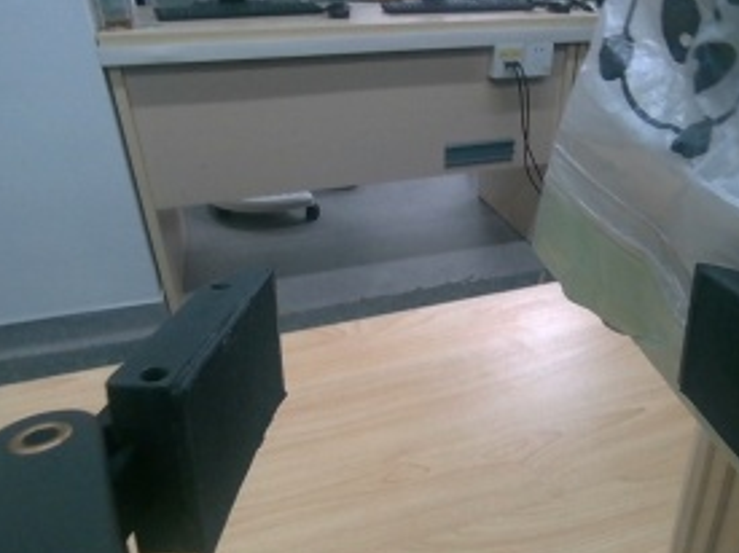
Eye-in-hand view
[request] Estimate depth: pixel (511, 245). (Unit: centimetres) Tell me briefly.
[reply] Pixel (511, 245) appears at a camera distance of 189.8 cm.
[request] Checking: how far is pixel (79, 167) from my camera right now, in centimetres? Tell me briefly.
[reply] Pixel (79, 167) sits 137.6 cm from the camera.
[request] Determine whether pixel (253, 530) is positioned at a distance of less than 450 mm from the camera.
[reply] Yes
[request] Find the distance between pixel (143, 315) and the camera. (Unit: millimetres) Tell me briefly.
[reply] The depth of pixel (143, 315) is 1580 mm.
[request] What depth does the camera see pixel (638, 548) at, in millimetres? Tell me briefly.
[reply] Seen from the camera, pixel (638, 548) lies at a depth of 325 mm.
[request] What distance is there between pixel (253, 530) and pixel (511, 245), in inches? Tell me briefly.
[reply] Going straight from pixel (253, 530) to pixel (511, 245) covers 65.2 in.
